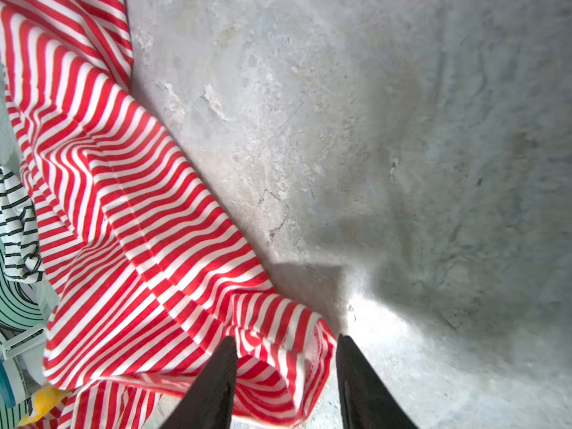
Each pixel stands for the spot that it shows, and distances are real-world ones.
The Euclidean distance from pixel [505, 206] to pixel [377, 306] measures 6.0cm.
Pixel [558, 124] lies at a distance from pixel [413, 144] of about 3.7cm.
The z-distance from the camera to pixel [80, 212] is 16.5cm.
Of pixel [377, 306] and pixel [505, 206], the shallower in depth is pixel [505, 206].
The distance from the camera to pixel [508, 14] is 7.0cm.
Measured from the camera, pixel [558, 124] is 7.0cm away.
The z-distance from the camera to pixel [359, 203] is 10.5cm.
